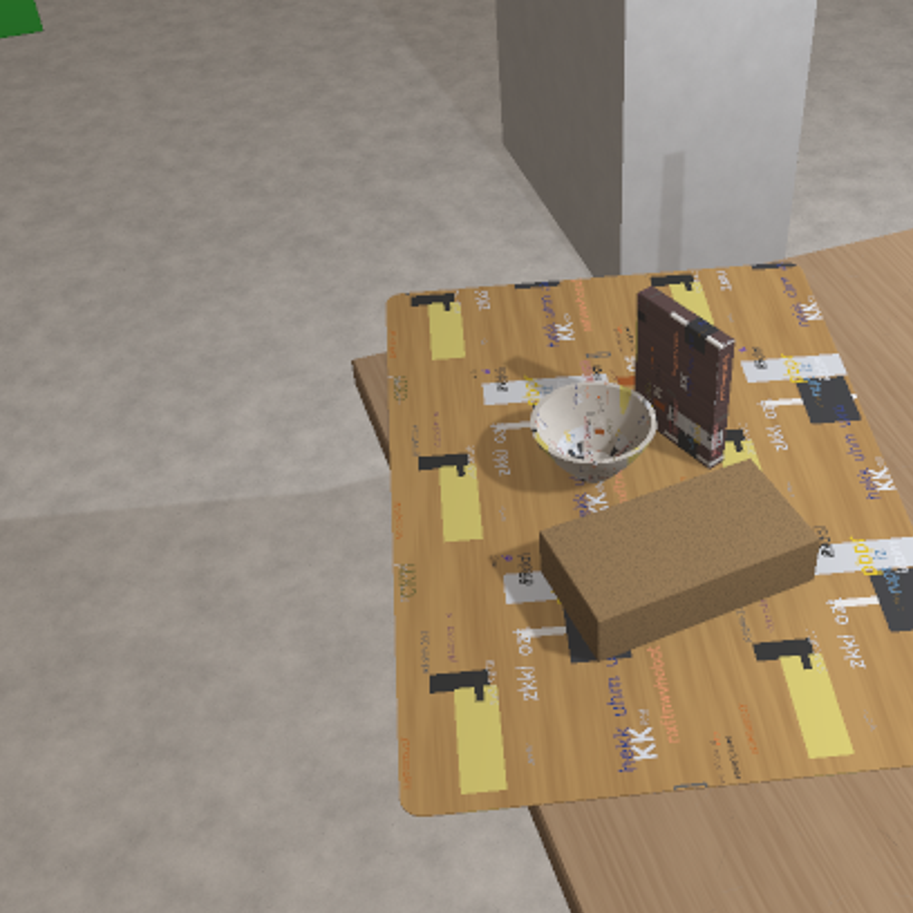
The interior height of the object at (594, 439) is 1.7in.
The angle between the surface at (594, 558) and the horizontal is 0 deg.
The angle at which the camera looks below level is 42 deg.
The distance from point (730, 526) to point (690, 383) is 4.9in.
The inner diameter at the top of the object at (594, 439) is 3.3in.
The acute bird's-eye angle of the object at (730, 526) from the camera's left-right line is 22 deg.
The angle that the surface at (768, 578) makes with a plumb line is 0 deg.
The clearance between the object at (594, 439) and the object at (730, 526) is 1.3in.
